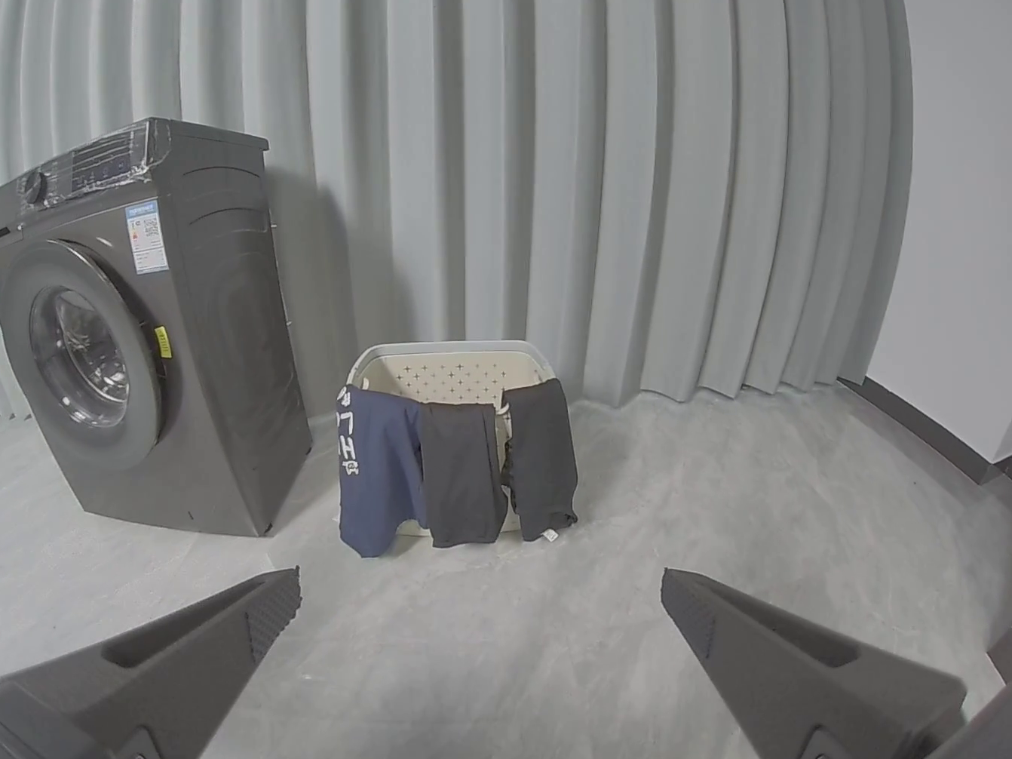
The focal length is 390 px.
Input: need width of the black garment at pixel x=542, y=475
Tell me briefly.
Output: Roughly 12.8 cm.
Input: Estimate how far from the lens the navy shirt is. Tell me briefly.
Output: Looks like 65.8 cm.
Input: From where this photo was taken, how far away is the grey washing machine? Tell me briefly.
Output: Estimated at 50.2 cm.
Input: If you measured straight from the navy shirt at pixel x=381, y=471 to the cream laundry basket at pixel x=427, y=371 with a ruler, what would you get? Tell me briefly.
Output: Best guess: 30.5 cm.
